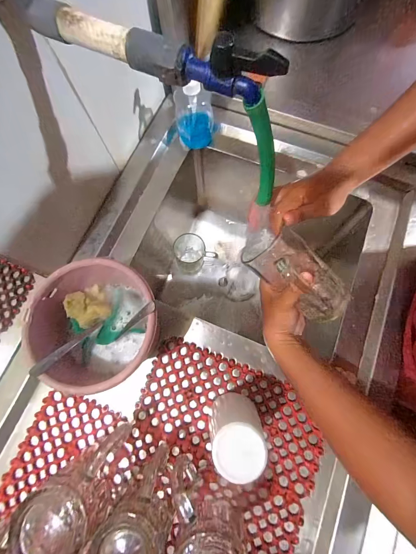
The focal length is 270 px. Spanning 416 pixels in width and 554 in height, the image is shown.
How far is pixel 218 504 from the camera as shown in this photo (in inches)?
14.87

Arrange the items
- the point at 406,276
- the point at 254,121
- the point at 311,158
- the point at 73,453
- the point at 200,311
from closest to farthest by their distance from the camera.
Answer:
1. the point at 254,121
2. the point at 73,453
3. the point at 406,276
4. the point at 311,158
5. the point at 200,311

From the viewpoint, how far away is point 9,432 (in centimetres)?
43.7

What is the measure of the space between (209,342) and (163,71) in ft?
1.25

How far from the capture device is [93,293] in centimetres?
43.0

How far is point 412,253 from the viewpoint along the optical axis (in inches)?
19.36

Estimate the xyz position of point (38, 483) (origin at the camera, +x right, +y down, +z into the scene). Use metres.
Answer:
(-0.263, 0.321, 0.419)

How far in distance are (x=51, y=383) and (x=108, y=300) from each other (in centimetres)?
14.4

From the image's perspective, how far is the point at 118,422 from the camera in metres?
0.44

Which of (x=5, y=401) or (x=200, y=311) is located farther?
(x=200, y=311)

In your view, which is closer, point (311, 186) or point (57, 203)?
point (311, 186)

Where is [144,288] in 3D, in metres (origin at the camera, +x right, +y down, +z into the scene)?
(-0.083, 0.015, 0.357)

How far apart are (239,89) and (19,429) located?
1.858 ft

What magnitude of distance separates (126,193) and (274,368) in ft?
1.46

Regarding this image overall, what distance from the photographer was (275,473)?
0.41m

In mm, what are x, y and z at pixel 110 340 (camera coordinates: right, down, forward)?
(-152, 99, 421)

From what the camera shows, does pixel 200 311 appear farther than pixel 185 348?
Yes

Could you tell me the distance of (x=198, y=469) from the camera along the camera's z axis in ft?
1.36

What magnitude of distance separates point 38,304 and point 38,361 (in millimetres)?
75

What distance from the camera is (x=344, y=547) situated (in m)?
0.37

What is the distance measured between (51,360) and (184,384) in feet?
0.69

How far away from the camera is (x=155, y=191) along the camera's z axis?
0.60 metres

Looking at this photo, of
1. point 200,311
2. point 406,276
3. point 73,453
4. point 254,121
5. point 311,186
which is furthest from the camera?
point 200,311
